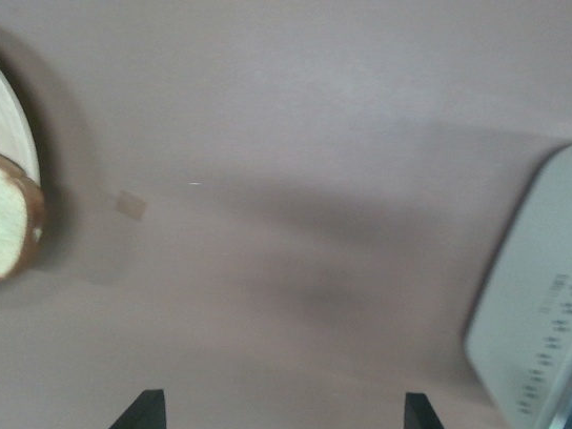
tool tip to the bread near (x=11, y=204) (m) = 0.341
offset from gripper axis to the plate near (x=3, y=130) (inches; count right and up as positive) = (-10.9, 5.9)
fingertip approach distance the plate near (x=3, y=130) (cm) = 23.2
